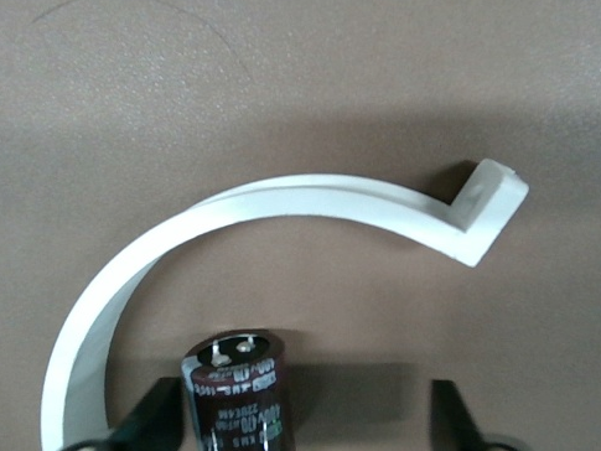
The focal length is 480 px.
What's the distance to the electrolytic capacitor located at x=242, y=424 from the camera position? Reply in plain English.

I'd estimate 13.6 cm.

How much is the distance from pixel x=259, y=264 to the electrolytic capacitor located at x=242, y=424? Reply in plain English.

About 4.7 cm, straight-line.

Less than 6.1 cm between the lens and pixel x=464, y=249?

No

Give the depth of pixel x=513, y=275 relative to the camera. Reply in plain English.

14.7 cm from the camera.

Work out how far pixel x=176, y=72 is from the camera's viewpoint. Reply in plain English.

Its depth is about 14.4 cm.

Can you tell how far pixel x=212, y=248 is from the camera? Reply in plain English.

Roughly 15.4 cm from the viewpoint.

